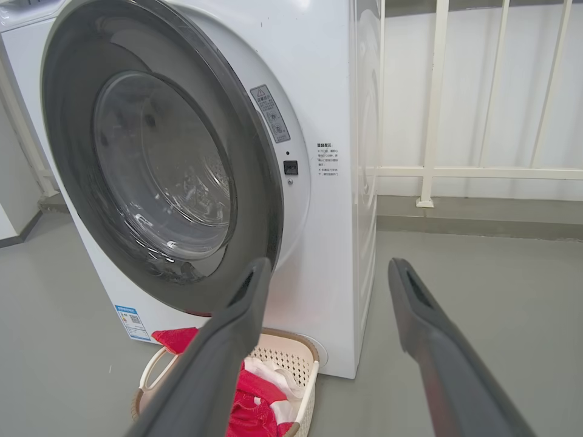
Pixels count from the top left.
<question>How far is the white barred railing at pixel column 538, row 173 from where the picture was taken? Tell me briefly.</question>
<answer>Approximately 112.1 centimetres.</answer>
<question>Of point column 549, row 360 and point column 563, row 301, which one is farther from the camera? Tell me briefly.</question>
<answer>The more distant is point column 563, row 301.</answer>
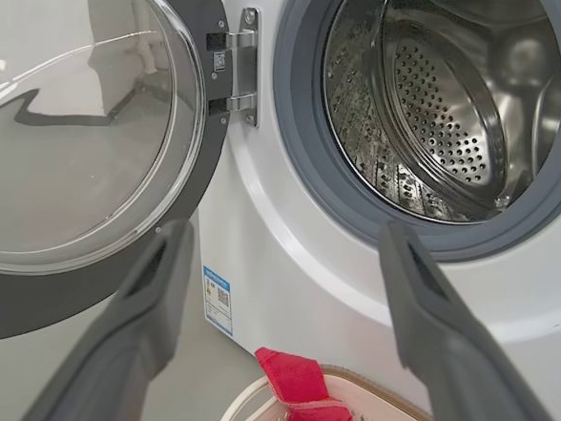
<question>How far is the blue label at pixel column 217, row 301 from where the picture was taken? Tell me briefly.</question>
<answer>Approximately 76.9 centimetres.</answer>
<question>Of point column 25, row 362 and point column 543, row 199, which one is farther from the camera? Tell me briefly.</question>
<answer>The more distant is point column 25, row 362.</answer>
